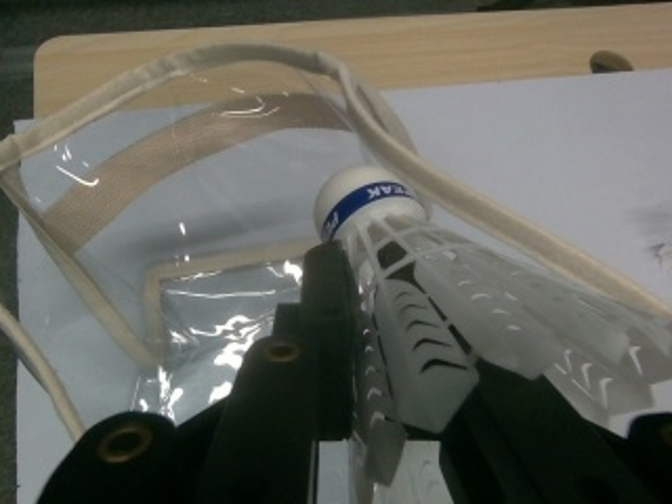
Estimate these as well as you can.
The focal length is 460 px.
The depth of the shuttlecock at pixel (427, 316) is 8.1 centimetres.
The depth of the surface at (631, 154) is 41.7 centimetres.
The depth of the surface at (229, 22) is 122.5 centimetres.
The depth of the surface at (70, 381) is 27.9 centimetres.
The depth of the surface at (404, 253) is 10.1 centimetres.
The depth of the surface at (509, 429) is 5.8 centimetres.
